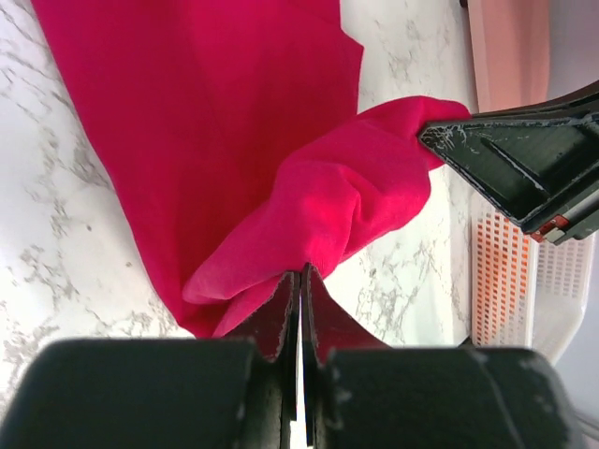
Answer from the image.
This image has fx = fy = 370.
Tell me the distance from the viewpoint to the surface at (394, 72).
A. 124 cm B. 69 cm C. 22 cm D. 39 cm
D. 39 cm

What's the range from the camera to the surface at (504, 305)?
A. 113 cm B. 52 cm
B. 52 cm

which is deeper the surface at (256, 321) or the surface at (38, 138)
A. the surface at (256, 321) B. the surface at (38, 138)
B. the surface at (38, 138)

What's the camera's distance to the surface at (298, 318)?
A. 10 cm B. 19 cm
A. 10 cm

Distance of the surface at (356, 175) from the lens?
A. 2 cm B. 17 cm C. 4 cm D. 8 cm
B. 17 cm

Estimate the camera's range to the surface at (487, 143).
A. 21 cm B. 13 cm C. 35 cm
A. 21 cm

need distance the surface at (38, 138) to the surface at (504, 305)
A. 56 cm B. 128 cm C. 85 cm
A. 56 cm

